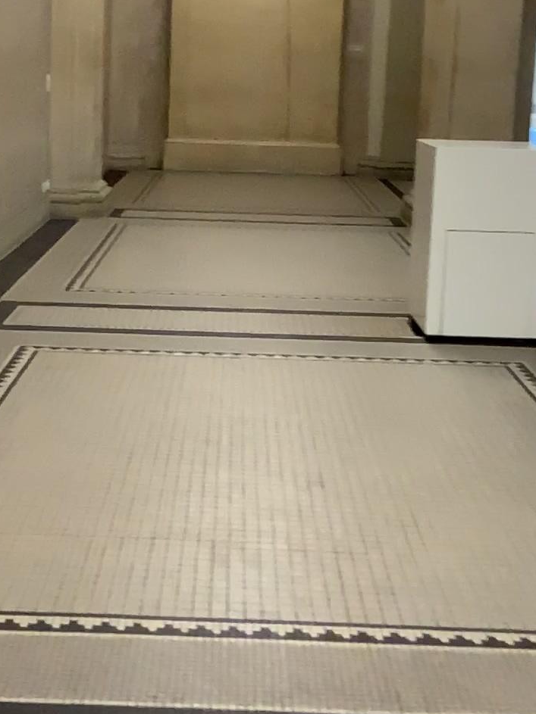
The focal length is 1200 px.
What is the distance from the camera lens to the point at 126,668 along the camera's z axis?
2835mm

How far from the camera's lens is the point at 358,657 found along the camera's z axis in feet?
9.64

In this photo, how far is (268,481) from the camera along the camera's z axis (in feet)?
13.3

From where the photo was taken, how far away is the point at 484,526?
3.77 m

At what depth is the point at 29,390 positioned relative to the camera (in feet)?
16.2

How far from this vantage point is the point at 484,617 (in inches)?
125

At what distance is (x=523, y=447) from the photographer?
4.54 m

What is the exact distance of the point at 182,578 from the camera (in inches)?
131
